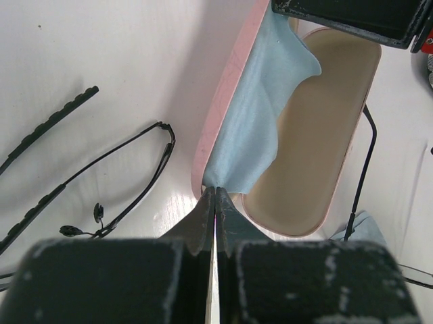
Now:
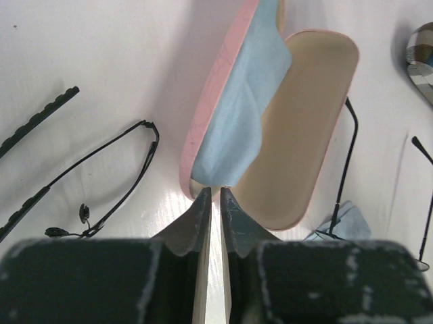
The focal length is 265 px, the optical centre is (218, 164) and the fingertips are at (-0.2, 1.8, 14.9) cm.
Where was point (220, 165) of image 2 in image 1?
[234, 171]
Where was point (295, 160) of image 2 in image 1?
[313, 166]
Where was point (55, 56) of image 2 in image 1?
[76, 56]
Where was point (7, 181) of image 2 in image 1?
[25, 177]
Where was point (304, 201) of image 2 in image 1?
[322, 208]
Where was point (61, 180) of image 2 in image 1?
[77, 178]
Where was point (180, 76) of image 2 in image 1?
[196, 78]
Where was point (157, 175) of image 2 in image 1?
[171, 178]
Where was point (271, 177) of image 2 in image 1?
[287, 182]
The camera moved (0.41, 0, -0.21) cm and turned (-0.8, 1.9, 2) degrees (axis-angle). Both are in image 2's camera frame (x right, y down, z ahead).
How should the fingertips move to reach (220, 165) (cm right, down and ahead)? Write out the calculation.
Same point in image 1: (234, 171)
Lens distortion: small
Corrected for the turn = (234, 171) rotated by (0.8, -1.9, -2) degrees = (225, 167)
Disparity in x = 225 - 220 = 5 px, too small to triangulate
Depth by eye: about 16.8 cm
Right of the camera = (x - centre x) * depth / focal length = (220 - 218) * 16.8 / 265 = 0.1 cm
Down from the camera = (y - centre y) * depth / focal length = (165 - 164) * 16.8 / 265 = 0.1 cm
From the fingertips = (right, down, depth) - fingertips = (0.1, 0.1, 16.8) - (-0.2, 1.8, 14.9) = (0.3, -1.7, 1.9) cm
Would the fingertips close on that exact spot? no
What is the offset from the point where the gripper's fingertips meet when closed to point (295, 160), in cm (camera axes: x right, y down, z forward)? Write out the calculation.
Same point in image 1: (313, 166)
Lens distortion: small
Corrected for the turn = (313, 166) rotated by (0.8, -1.9, -2) degrees = (303, 159)
Disparity in x = 303 - 295 = 8 px, too small to triangulate
Depth by eye: about 19.1 cm
Right of the camera = (x - centre x) * depth / focal length = (295 - 218) * 19.1 / 265 = 5.5 cm
Down from the camera = (y - centre y) * depth / focal length = (160 - 164) * 19.1 / 265 = -0.3 cm
From the fingertips = (right, down, depth) - fingertips = (5.5, -0.3, 19.1) - (-0.2, 1.8, 14.9) = (5.7, -2.1, 4.2) cm
Would the fingertips close on that exact spot? no
